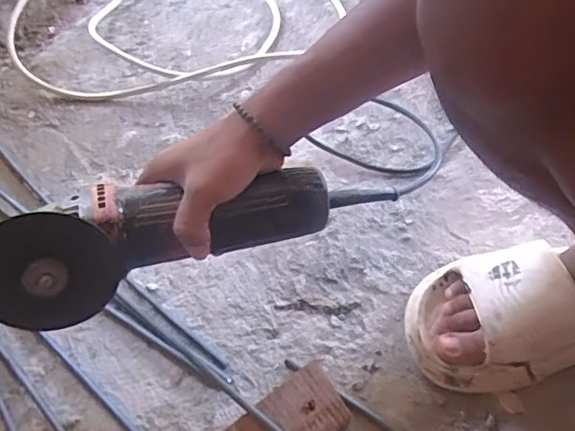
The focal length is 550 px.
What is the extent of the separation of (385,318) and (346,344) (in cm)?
4.6

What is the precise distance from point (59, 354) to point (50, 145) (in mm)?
285

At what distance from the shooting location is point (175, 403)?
1.609 ft

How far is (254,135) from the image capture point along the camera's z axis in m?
0.403

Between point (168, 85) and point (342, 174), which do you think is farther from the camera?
point (168, 85)

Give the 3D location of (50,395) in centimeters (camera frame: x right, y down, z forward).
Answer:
(-21.2, 16.1, 49.5)

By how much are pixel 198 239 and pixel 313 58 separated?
163 mm

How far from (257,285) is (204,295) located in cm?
5.4

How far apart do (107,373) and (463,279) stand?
1.102 ft

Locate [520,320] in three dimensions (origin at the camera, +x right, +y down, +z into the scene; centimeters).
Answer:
(19.6, 8.7, 46.6)

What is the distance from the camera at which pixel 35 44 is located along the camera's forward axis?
2.716 ft

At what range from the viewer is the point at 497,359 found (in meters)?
0.469

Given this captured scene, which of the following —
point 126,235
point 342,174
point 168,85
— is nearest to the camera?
point 126,235

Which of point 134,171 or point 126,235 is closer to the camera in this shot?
point 126,235

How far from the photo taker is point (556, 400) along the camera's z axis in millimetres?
476

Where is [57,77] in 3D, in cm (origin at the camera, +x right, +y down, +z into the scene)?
(-32.0, -19.3, 75.5)

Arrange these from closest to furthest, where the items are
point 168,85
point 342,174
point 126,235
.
point 126,235 → point 342,174 → point 168,85

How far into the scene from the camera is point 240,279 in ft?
1.832

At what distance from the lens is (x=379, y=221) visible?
23.40 inches

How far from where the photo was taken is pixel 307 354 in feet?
1.685

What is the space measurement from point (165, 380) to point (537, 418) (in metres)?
0.322

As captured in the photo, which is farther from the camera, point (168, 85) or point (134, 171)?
point (168, 85)

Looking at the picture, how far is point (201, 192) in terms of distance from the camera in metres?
0.402
